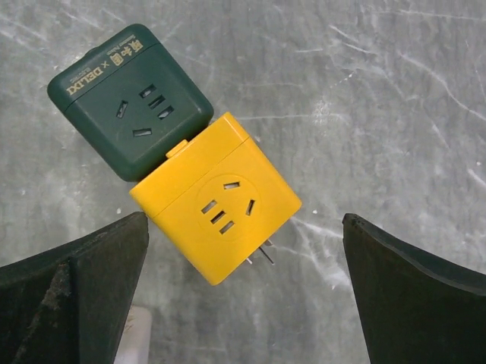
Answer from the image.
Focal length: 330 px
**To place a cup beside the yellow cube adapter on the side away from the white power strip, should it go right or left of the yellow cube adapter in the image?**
Right

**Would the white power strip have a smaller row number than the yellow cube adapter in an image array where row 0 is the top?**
No

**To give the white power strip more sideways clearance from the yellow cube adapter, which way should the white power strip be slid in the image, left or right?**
Left

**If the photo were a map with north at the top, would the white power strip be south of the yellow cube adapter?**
Yes

